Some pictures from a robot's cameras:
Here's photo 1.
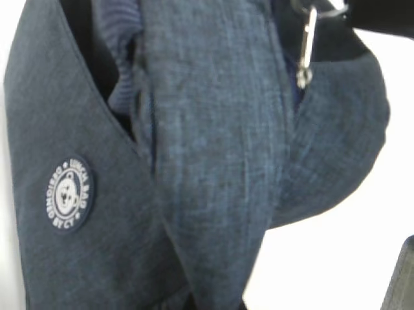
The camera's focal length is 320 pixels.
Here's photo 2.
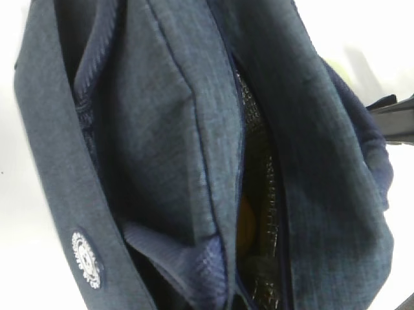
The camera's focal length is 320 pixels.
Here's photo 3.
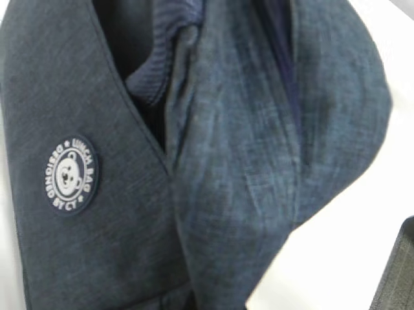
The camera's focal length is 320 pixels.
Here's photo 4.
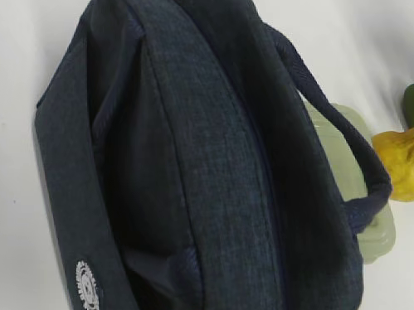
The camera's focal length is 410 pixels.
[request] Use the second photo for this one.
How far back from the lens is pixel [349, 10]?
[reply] 0.405 m
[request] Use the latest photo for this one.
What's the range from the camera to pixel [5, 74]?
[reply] 0.357 m
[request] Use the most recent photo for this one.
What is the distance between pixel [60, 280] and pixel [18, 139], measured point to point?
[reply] 0.124 m
